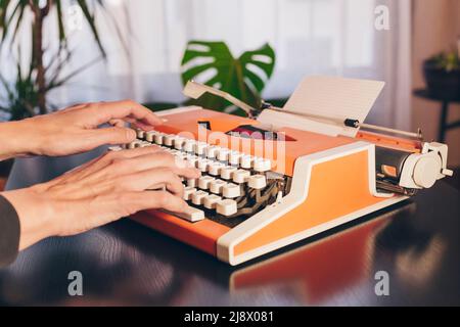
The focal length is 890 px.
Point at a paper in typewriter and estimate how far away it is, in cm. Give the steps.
Location: (333, 102)
Endpoints: (284, 108), (377, 96)
Apparent size = √((377 − 284)² + (108 − 96)²) = 94 px
Physical size ≈ 11.4 cm
Distance = focal length × physical size ÷ apparent size = 890 × 11.4 ÷ 94 = 107.9 cm
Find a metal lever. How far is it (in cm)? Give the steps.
Location: (203, 89)
Endpoints: (185, 85), (259, 110)
Apparent size = √((259 − 185)² + (110 − 85)²) = 78 px
Physical size ≈ 10.4 cm
Distance = focal length × physical size ÷ apparent size = 890 × 10.4 ÷ 78 = 118.7 cm
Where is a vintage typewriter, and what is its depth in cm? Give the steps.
Location: (285, 169)
Endpoints: (132, 218), (442, 144)
Apparent size = √((442 − 132)² + (218 − 144)²) = 319 px
Physical size ≈ 34.5 cm
Distance = focal length × physical size ÷ apparent size = 890 × 34.5 ÷ 319 = 96.3 cm
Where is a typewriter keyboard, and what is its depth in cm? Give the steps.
Location: (221, 178)
Endpoints: (137, 139), (272, 202)
Apparent size = √((272 − 137)² + (202 − 139)²) = 149 px
Physical size ≈ 15.7 cm
Distance = focal length × physical size ÷ apparent size = 890 × 15.7 ÷ 149 = 93.8 cm
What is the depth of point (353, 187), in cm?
95.5
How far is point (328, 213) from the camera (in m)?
0.927
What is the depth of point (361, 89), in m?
1.060
